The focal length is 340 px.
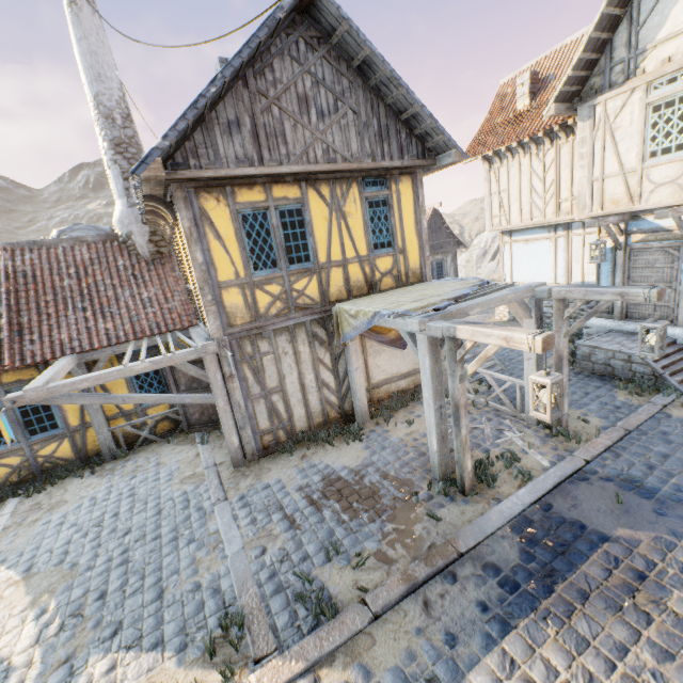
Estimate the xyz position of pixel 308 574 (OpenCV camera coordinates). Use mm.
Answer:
(-458, 3278, 4801)

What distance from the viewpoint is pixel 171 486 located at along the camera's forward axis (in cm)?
738

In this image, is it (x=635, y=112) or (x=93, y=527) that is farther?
(x=635, y=112)

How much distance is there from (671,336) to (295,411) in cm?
979

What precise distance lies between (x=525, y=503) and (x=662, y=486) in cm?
212

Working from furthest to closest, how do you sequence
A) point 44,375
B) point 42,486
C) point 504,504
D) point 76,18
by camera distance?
point 76,18, point 42,486, point 44,375, point 504,504

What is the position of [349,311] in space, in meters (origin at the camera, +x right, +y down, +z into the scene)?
(0.17, -0.64, 7.21)

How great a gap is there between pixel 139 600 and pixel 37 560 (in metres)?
2.60

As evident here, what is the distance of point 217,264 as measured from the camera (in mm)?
6742

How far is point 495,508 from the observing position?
17.4 ft

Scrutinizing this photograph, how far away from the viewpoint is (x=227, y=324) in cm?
698

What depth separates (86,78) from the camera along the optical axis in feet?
30.0

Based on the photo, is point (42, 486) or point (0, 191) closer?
point (42, 486)

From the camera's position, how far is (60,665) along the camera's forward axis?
416 cm

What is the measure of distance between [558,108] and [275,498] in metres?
12.4

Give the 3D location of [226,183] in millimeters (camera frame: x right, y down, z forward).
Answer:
(-2203, -3044, 6559)

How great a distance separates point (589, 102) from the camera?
30.1 feet

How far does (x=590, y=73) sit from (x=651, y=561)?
11.5m

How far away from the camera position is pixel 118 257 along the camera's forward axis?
981 cm

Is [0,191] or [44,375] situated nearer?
[44,375]

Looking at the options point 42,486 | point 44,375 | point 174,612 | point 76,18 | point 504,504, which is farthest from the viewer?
point 76,18

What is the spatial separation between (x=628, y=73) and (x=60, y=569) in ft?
52.5

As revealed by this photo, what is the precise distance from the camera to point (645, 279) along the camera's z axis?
920cm
